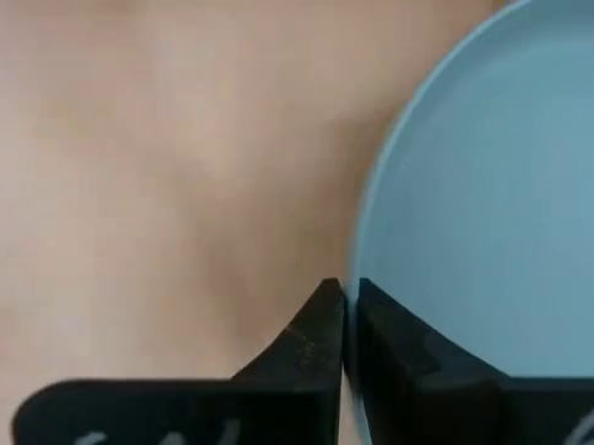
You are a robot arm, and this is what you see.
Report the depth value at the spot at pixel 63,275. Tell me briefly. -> Close to 129 mm.
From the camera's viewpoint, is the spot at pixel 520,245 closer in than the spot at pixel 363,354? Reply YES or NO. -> NO
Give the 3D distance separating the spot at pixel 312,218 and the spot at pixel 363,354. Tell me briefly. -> Around 55 mm.
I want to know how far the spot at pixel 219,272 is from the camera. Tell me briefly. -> 130 mm or so.
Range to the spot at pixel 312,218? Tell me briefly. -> The depth is 130 mm.
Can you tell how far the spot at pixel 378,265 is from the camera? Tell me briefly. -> It's 113 mm away.
